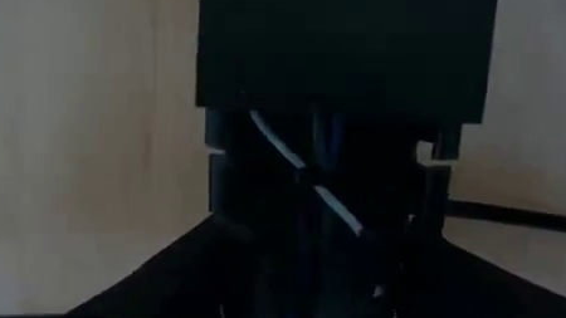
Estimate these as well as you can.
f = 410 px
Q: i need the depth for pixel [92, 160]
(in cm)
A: The camera is 12.6 centimetres from pixel [92, 160].
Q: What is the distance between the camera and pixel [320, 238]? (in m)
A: Approximately 0.082 metres.
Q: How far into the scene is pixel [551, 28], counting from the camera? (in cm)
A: Approximately 11.4 centimetres.
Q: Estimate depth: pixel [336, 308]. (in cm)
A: Looks like 8.3 centimetres.
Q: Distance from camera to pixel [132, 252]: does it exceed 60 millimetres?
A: Yep
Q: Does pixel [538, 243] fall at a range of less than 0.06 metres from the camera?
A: Nope
